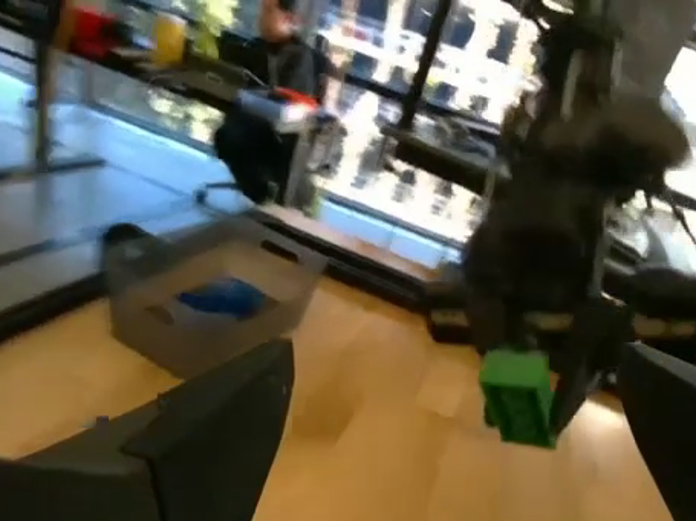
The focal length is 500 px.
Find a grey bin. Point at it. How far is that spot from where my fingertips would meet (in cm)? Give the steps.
Where the fingertips would meet: at (452, 365), depth ≈ 11.0 cm
Grey bin: at (159, 266), depth ≈ 54.5 cm
Ahead = object depth − fingertip depth = 54.5 − 11.0 = 43.5 cm
Right of the fingertips ≈ -28.4 cm
Down from the fingertips ≈ -3.3 cm
Distance = √(ahead² + right² + down²) = √(43.5² + (-28.4)² + (-3.3)²) = 52.1 cm
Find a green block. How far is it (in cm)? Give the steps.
Position in the image: (516, 384)
Edge pixels: (512, 352), (520, 442)
Apparent span = √((520 − 512)² + (442 − 352)²) = 90 px
Actual span ≈ 5.3 cm
Distance from the camera = focal length × actual span / apparent span = 500 × 5.3 / 90 = 29.4 cm
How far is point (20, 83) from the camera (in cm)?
364.1
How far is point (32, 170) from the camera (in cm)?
269.9
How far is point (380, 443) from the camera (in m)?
0.472
